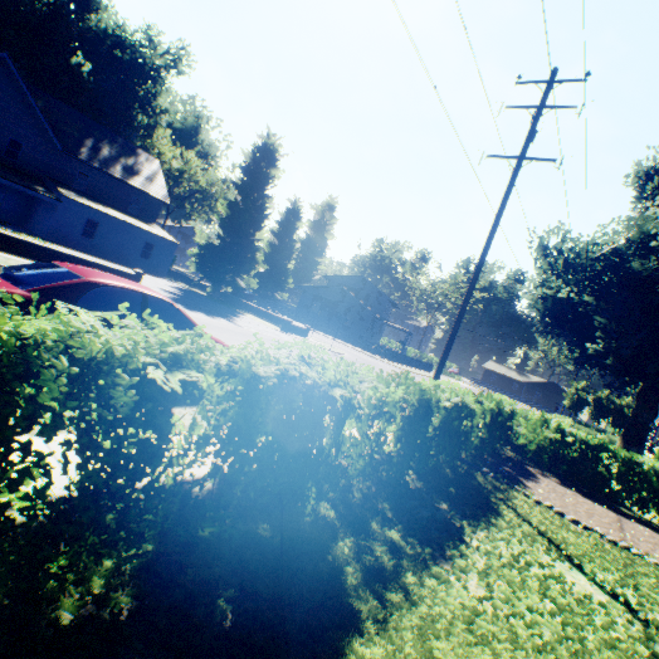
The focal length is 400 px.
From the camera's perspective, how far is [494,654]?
3.92 meters

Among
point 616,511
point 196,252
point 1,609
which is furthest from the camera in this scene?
point 196,252

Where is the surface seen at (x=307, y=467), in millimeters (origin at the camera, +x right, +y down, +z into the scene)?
(-257, 1539, 4648)

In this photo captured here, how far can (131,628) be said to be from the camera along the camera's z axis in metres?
2.63

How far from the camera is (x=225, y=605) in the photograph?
323 centimetres

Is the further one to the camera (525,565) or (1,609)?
(525,565)

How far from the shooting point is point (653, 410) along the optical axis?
97.7 ft

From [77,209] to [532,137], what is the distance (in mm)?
30639

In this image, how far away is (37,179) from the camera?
30.3m

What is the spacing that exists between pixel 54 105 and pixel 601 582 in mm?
45142

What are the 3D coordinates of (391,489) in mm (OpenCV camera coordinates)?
(1045, 2703, 7069)

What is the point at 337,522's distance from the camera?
5.07m

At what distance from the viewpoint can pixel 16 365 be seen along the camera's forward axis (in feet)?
6.49

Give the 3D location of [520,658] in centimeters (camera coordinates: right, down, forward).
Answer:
(177, 305, 401)

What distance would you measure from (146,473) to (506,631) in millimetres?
3962

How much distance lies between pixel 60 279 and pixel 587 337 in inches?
1322

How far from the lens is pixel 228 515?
3.59 m

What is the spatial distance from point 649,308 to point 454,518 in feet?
75.5

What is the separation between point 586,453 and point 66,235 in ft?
112

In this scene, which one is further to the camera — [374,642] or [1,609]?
[374,642]

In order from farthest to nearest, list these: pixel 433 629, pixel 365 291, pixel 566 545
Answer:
pixel 365 291
pixel 566 545
pixel 433 629

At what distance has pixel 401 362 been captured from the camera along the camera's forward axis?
4784 centimetres
